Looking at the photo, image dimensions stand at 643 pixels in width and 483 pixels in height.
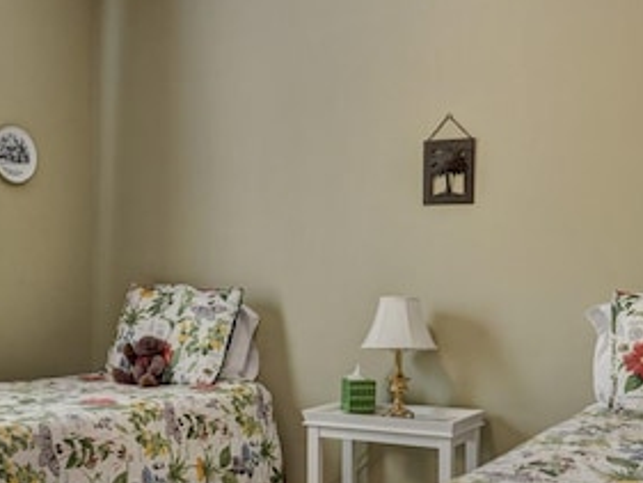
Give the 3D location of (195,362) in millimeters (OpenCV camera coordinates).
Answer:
(-508, 490, 3523)

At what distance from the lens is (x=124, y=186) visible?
13.5 ft

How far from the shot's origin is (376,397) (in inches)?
133

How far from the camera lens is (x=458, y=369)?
3341 mm

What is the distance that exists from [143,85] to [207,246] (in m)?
0.83

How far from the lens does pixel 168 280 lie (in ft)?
13.0

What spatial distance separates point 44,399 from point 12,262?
1.01 meters

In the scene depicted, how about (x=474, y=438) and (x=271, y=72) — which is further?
(x=271, y=72)

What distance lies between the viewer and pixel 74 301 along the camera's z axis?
13.4 ft

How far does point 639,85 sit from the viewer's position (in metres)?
3.07

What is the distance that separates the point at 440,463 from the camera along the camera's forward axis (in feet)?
9.74

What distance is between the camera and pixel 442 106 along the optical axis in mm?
3415

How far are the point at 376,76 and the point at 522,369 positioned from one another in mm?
1278

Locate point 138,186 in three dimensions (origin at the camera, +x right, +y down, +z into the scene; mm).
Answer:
(-852, -253, 4086)

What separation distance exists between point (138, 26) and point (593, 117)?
2138 millimetres

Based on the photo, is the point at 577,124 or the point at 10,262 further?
the point at 10,262

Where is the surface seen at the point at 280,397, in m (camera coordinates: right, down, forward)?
(-0.18, 0.66, 3.69)

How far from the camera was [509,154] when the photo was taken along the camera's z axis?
3.28 m

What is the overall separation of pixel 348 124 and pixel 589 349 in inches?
50.5

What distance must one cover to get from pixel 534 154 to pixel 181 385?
160 cm
